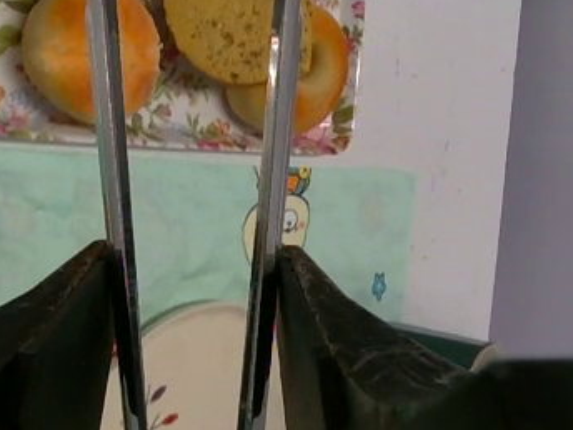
Along the optical axis, point (360, 187) is offset behind point (282, 252) by 40 cm.
Seen from the camera, point (407, 55) lies at a depth of 57 cm.
The camera is separated from point (440, 45) by 61 cm.
Between point (182, 187) and point (452, 164), the one more in the foreground is point (182, 187).
The distance from point (182, 187) to point (440, 45) is 34 cm.
The direct distance between point (360, 187) and point (452, 164) works out to 17 cm.
